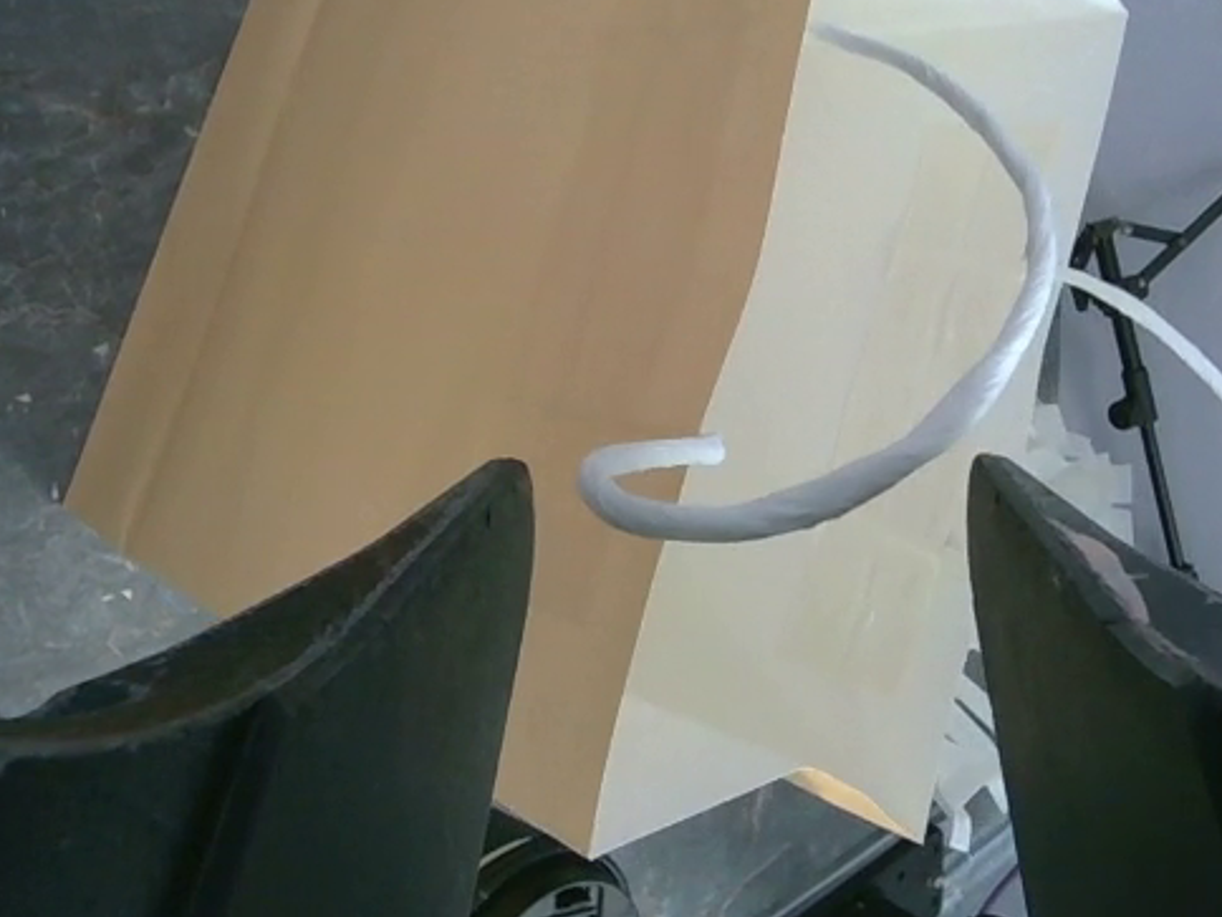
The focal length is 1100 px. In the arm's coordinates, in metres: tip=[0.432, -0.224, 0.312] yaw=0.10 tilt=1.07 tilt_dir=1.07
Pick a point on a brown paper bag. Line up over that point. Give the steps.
Brown paper bag: at (574, 223)
Going straight down, the gripper lands at: (96, 354)
Gap right in the picture: about 0.028 m
Gap up in the picture: about 0.037 m
Picture right, in the arm's axes = (cos(yaw), sin(yaw)) = (cos(0.10), sin(0.10)) = (0.995, 0.100)
Picture up, in the arm's axes = (-sin(yaw), cos(yaw)) = (-0.100, 0.995)
Move = gap right * picture right + gap up * picture up = 0.028 * (0.995, 0.100) + 0.037 * (-0.100, 0.995) = (0.024, 0.040) m
Goal = tip + move = (0.432, -0.224) + (0.024, 0.040) = (0.456, -0.184) m
Distance to move = sqrt(0.024^2 + 0.040^2) = 0.047 m
Already lined up (within 0.02 m)? 0.047 >= 0.02, so no
